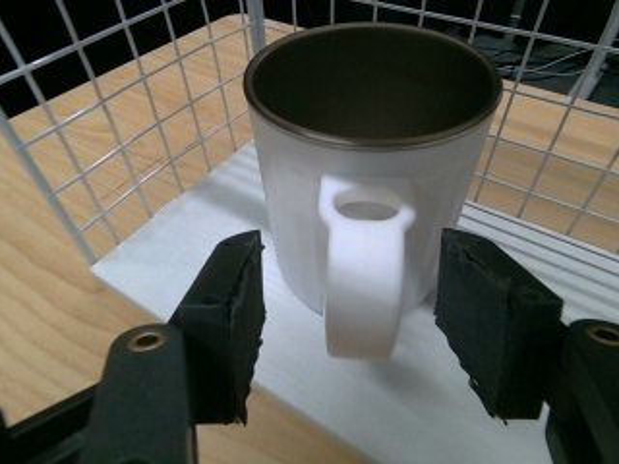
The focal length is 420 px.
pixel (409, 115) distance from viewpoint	18.6 cm.
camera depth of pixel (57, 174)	30.4 cm.
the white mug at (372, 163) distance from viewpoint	12.0 cm.
